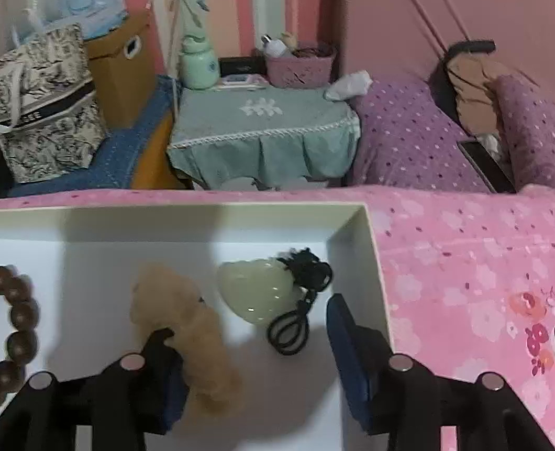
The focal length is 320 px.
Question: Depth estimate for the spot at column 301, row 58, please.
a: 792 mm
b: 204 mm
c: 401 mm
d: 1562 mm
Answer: a

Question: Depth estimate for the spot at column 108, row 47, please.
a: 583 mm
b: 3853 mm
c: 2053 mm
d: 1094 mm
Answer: a

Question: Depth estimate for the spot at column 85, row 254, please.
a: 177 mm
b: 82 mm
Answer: a

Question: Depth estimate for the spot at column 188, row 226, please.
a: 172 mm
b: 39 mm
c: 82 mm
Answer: a

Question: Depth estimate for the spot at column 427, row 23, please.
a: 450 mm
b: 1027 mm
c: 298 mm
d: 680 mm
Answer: d

